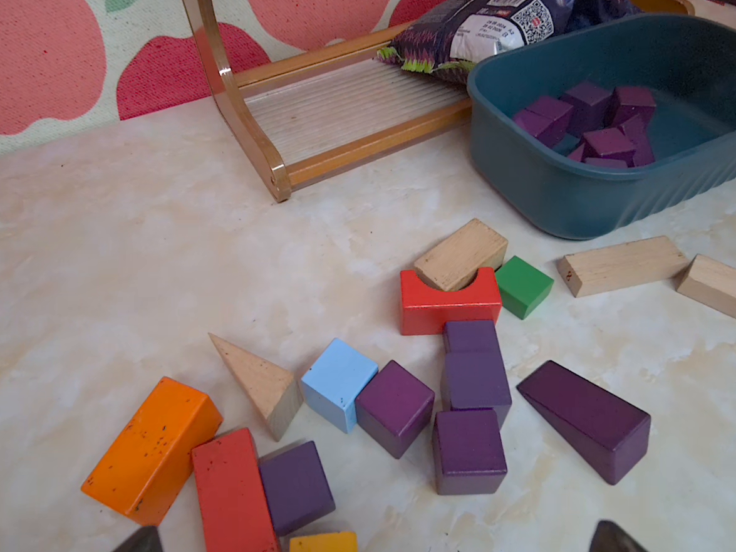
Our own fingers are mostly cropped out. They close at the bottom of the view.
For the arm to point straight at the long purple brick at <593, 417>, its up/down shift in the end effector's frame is 0.056 m down.
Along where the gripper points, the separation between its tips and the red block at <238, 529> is 0.064 m.
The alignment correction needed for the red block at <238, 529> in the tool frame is 0.060 m to the left and 0.083 m down.
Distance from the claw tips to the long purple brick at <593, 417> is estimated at 0.162 m.
